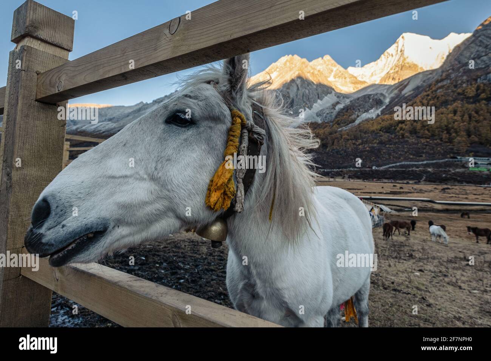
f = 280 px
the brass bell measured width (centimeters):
7.9
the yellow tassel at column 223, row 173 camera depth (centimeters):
68.0
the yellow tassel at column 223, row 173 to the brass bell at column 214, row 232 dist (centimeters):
16.3
